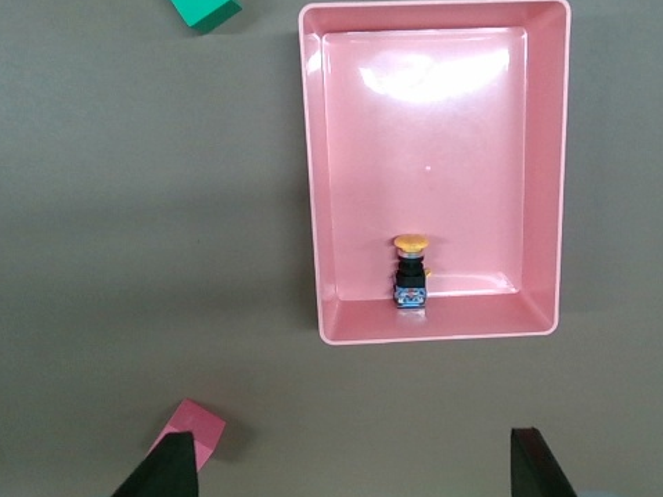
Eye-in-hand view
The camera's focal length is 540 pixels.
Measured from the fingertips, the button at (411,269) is 434 millimeters away.
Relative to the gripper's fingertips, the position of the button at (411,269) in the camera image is higher.
